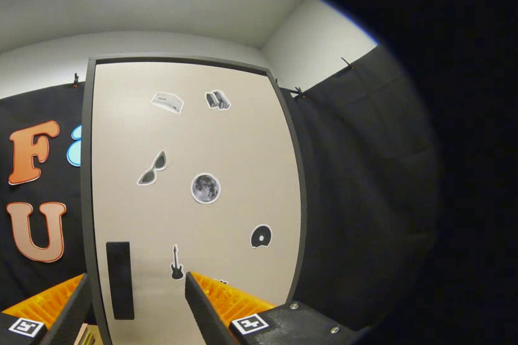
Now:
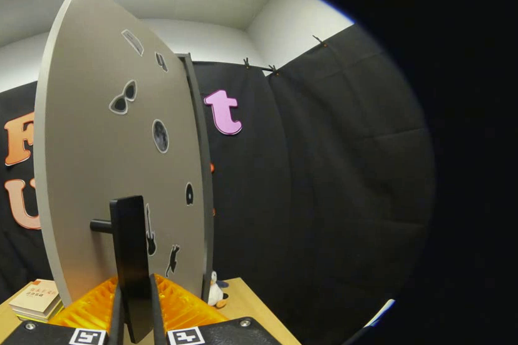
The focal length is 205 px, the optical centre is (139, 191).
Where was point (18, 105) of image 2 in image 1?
[28, 114]
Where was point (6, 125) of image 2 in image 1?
[12, 136]
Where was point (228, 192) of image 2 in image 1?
hidden
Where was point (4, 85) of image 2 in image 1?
[11, 90]
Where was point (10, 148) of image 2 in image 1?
[16, 163]
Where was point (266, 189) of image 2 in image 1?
hidden
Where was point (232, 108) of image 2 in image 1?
hidden
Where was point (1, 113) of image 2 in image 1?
[7, 121]
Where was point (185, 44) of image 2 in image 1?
hidden
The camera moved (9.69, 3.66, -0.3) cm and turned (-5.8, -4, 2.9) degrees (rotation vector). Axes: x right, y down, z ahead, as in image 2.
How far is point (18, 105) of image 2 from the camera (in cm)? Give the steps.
In image 1: (28, 114)
Lens distortion: too large to triangulate
Depth ≈ 86.7 cm
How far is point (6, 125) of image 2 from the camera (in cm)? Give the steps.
In image 1: (12, 136)
Lens distortion: too large to triangulate
Depth ≈ 86.8 cm
